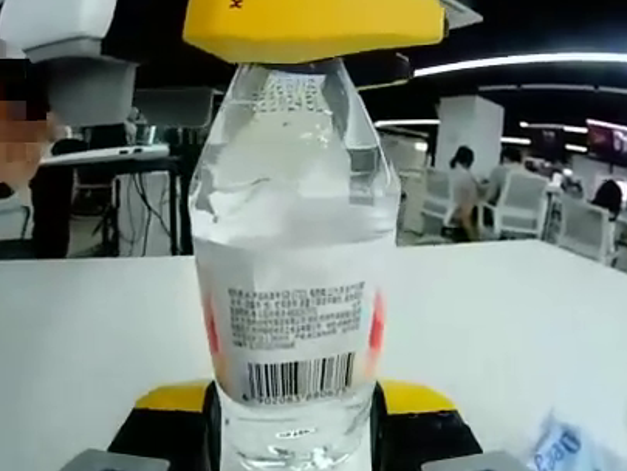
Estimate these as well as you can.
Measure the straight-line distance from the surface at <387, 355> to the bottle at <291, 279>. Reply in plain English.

Around 22.4 centimetres.

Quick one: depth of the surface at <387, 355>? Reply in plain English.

The camera is 26.1 centimetres from the surface at <387, 355>.

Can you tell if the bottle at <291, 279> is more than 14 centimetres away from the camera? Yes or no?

No.

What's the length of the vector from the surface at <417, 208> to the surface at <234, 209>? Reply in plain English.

I'd say 363.0 centimetres.

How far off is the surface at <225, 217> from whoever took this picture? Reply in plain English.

About 6.6 centimetres from the camera.

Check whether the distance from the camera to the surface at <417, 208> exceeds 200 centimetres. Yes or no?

Yes.

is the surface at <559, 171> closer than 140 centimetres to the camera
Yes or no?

No.

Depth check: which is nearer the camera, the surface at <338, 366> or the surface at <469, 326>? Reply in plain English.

The nearer one is the surface at <338, 366>.

